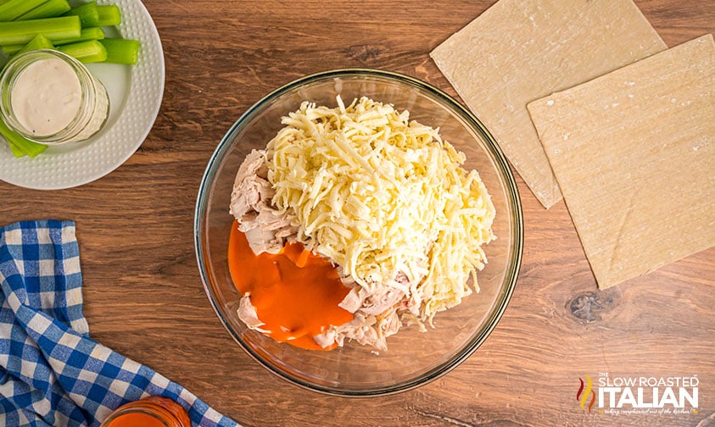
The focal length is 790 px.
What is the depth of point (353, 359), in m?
0.633
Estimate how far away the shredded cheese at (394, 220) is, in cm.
54.8
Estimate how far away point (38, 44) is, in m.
0.634
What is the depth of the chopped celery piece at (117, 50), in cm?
64.6
